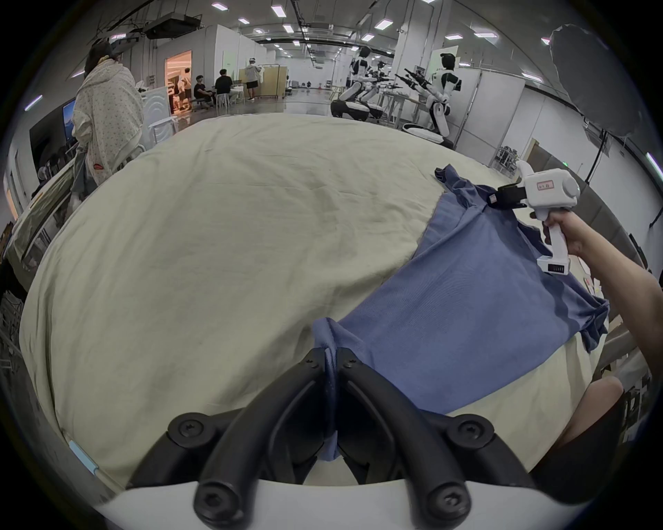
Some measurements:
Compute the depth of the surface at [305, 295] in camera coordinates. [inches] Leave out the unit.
6.0

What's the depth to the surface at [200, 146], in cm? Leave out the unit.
36.0

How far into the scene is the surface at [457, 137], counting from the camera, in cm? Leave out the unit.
251.6

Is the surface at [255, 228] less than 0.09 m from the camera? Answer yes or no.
no

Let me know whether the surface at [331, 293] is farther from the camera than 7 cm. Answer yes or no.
yes

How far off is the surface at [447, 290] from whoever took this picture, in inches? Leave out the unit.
6.4

